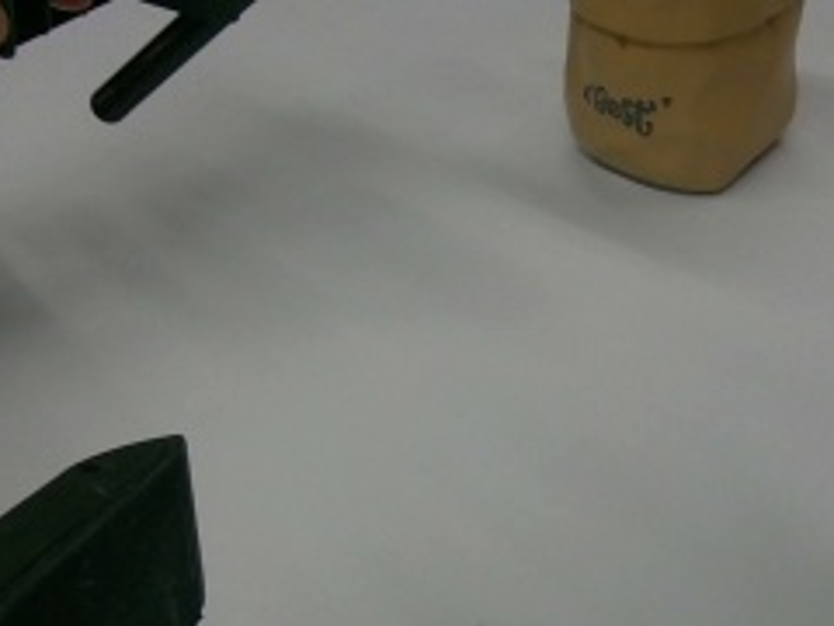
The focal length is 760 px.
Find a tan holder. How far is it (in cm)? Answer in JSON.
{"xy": [682, 64], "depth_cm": 23.7}
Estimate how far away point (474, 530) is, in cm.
20.5
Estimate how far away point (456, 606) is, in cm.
19.2
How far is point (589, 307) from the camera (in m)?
0.250
